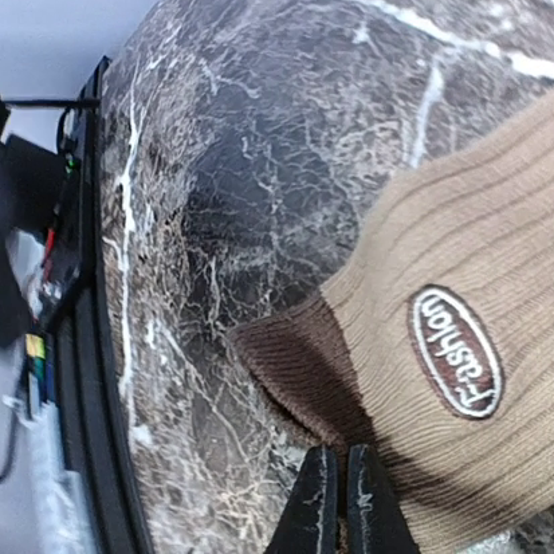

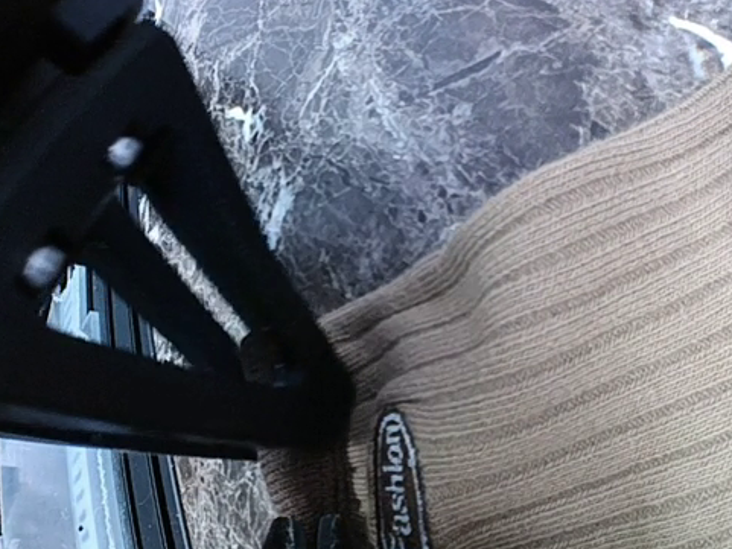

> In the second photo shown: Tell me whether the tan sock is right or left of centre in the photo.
right
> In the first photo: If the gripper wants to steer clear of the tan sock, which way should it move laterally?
left
